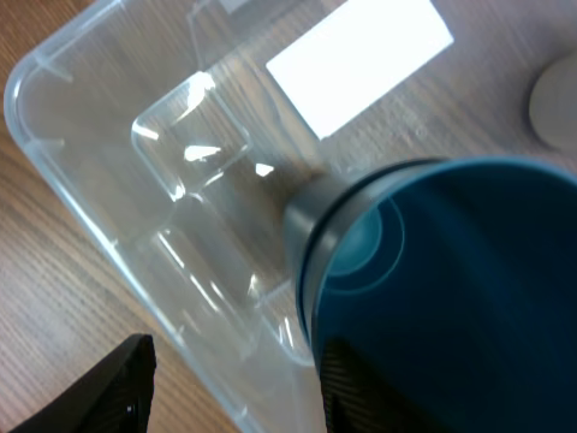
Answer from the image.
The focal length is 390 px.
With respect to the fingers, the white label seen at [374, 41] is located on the right.
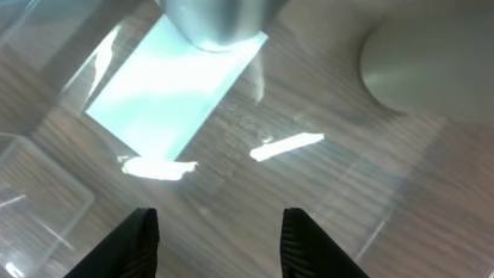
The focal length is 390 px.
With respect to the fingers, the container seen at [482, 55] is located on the right.
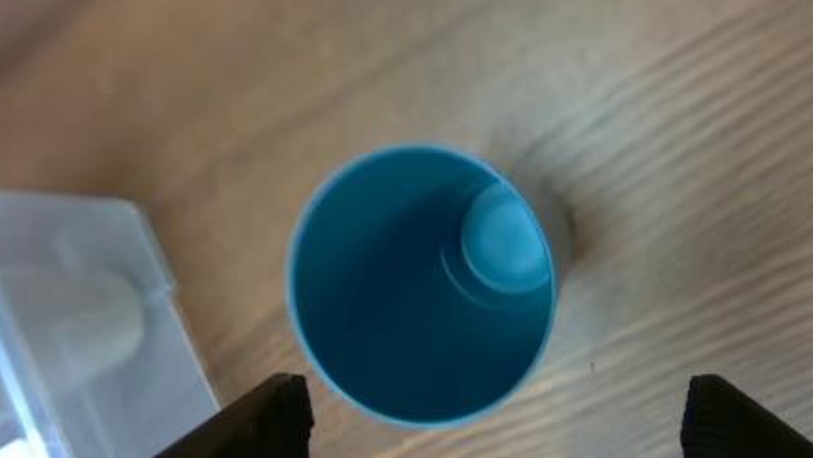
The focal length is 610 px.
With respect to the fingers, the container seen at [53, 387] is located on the left.
